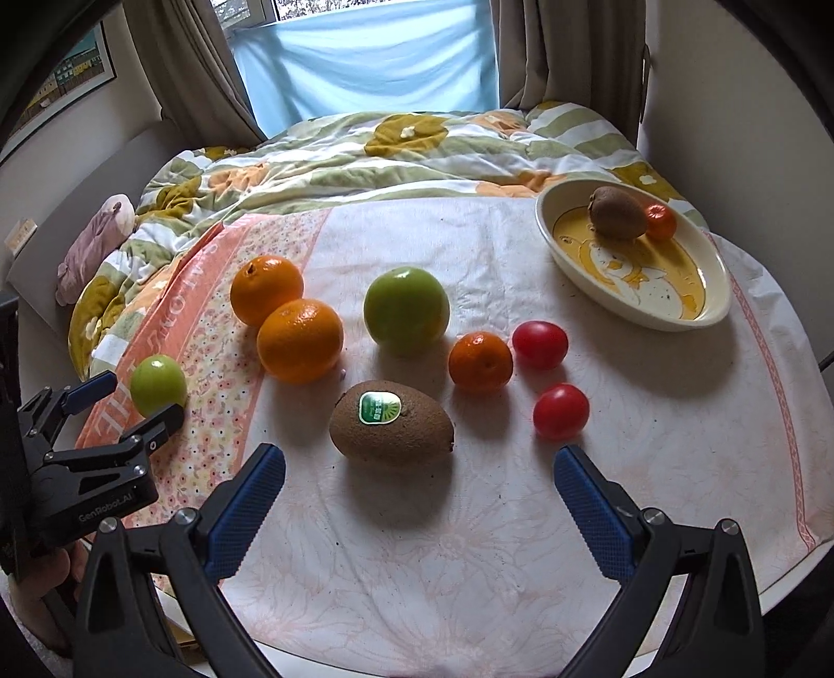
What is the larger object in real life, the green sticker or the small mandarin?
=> The small mandarin.
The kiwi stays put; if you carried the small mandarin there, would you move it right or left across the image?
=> Right.
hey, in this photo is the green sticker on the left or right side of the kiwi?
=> Left.
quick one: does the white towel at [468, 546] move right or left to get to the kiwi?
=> Right.
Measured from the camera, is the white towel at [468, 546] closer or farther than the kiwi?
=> Closer.
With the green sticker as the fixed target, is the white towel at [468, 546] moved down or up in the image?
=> Up.
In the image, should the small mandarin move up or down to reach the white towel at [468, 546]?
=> Down.
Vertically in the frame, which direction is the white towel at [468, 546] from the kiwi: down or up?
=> Down.
